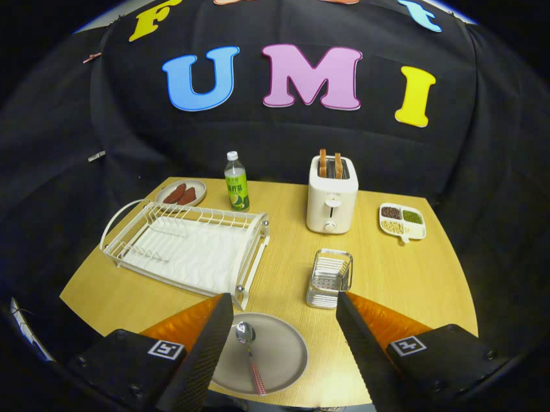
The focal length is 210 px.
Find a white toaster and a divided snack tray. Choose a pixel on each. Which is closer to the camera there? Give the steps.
White toaster: pixel (332, 197), depth ≈ 48.7 cm
Divided snack tray: pixel (402, 221), depth ≈ 57.6 cm
Comparison: 48.7 < 57.6
Answer: white toaster
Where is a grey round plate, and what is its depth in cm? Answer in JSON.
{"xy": [274, 352], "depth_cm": 29.6}
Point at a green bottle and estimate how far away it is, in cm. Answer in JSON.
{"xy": [236, 183], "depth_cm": 57.4}
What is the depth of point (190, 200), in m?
0.674
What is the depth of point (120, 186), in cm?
87.3
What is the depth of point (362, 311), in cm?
11.1
